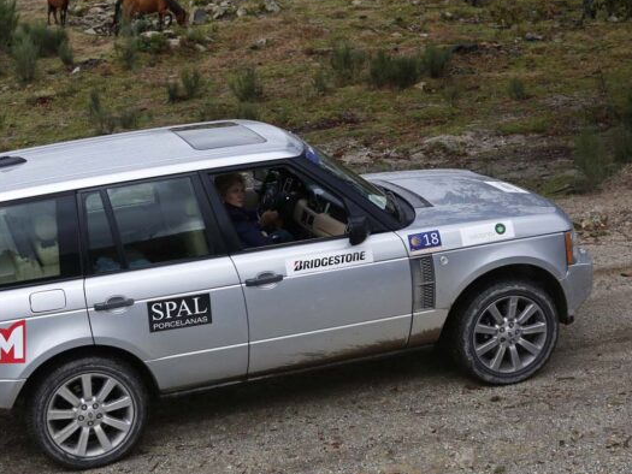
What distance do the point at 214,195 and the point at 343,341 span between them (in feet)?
3.75

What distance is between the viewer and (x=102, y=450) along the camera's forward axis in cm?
604

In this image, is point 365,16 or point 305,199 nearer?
point 305,199

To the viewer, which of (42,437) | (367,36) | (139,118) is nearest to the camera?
(42,437)

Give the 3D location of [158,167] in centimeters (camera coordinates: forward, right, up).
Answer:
(612, -90, 40)

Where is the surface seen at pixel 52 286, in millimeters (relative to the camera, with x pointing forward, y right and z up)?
(5822, -1442, -275)

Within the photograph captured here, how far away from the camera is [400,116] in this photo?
16.6m

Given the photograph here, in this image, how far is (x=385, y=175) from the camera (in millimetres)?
8033

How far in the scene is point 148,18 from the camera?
22678 millimetres

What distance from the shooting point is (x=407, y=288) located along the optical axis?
639cm

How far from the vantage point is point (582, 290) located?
682 cm

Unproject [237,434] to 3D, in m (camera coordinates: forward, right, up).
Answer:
(6.39, -0.46, -1.16)

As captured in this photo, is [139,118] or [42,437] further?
[139,118]

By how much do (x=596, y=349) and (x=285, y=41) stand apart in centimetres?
1454

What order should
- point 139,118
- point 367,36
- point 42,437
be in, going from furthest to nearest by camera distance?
point 367,36
point 139,118
point 42,437

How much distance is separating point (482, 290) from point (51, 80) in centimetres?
1505

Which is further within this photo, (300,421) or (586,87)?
(586,87)

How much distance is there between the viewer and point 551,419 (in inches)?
246

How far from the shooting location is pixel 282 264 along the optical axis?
6178mm

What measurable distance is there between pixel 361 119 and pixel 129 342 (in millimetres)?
11101

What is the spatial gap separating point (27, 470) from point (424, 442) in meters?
2.26

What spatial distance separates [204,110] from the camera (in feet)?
57.0

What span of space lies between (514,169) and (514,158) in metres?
0.54
